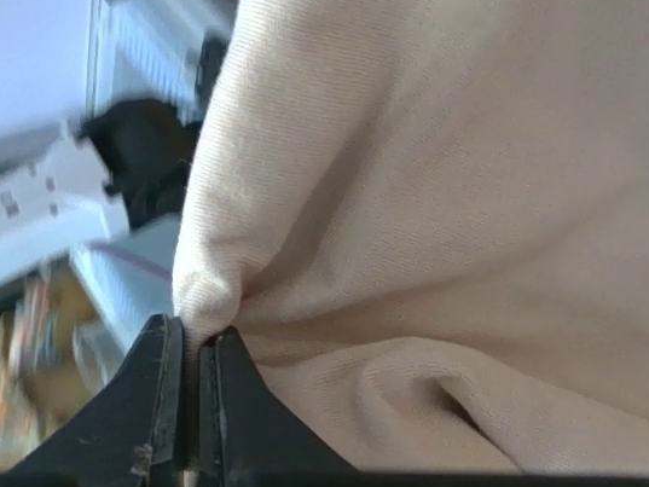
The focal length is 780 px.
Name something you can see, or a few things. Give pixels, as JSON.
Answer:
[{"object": "beige t-shirt", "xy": [598, 126]}]

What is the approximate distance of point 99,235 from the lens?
1.676 feet

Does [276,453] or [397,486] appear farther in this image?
[276,453]

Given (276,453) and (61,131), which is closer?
(276,453)

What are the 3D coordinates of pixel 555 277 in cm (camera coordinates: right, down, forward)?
(5.3, 0.8, 19.3)

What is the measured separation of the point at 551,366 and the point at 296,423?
0.12m

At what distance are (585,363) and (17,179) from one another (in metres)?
0.39

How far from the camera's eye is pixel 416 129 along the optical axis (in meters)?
0.17

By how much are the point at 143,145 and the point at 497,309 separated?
359 millimetres

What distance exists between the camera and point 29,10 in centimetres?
76.8

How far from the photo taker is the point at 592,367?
199mm

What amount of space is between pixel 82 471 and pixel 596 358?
0.506 ft

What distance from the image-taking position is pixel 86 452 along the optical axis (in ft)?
0.26

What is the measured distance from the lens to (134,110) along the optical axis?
1.670 feet

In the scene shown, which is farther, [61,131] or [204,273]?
[61,131]

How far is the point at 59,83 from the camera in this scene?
0.87 metres

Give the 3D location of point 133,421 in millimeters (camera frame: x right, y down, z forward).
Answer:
(-22, 20, 88)

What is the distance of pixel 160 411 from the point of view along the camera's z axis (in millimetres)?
93
